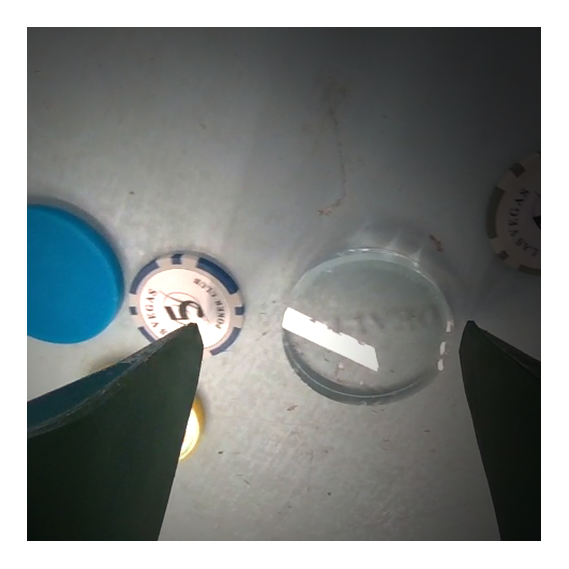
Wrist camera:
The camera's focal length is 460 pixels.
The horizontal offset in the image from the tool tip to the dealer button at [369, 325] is 1.4 centimeters right.
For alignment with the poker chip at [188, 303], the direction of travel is left.
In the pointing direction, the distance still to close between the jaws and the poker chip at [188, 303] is 1.3 centimeters.
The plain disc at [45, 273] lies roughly 9.7 centimeters from the fingertips.
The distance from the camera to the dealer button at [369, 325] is 16.1 centimeters.
